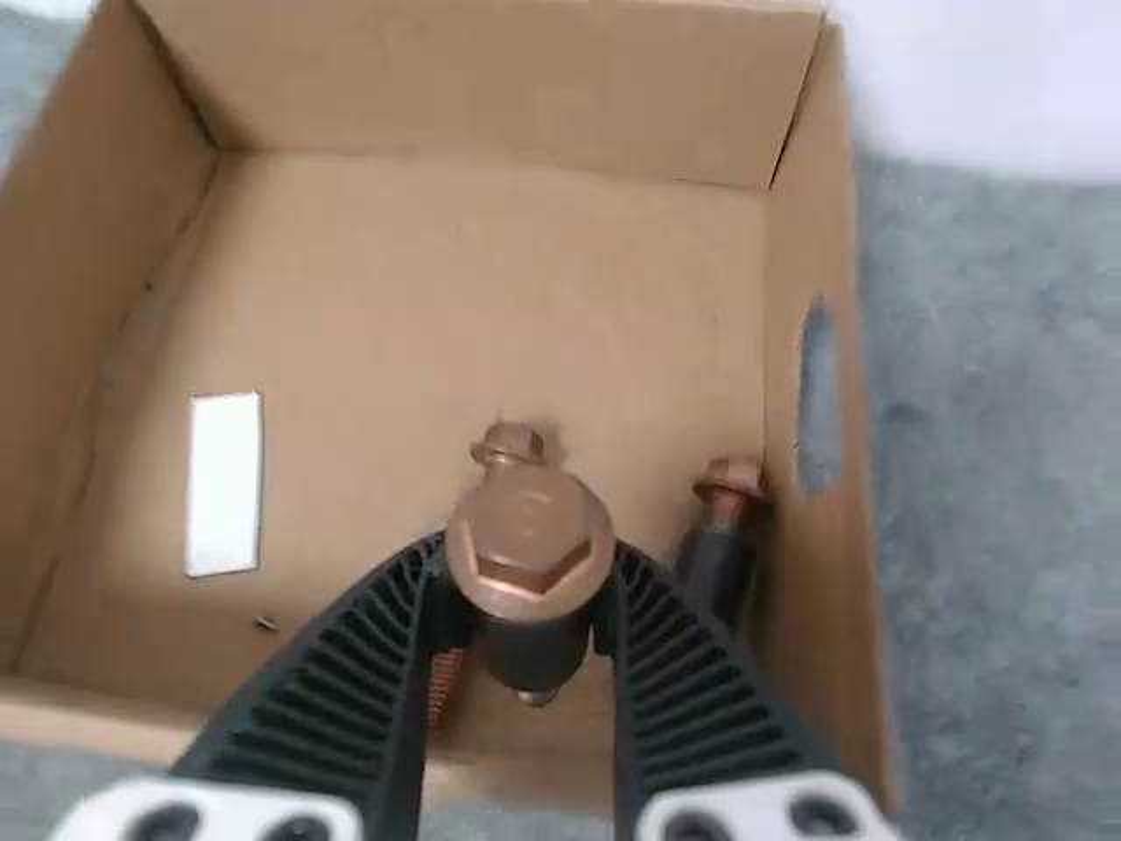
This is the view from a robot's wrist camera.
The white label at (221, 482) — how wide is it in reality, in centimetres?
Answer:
2.1 centimetres
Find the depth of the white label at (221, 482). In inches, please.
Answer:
8.7 inches
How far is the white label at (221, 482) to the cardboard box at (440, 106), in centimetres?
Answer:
13.2 centimetres
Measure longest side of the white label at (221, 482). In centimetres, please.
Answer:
5.1 centimetres
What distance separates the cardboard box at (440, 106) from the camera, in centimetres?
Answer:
25.1 centimetres
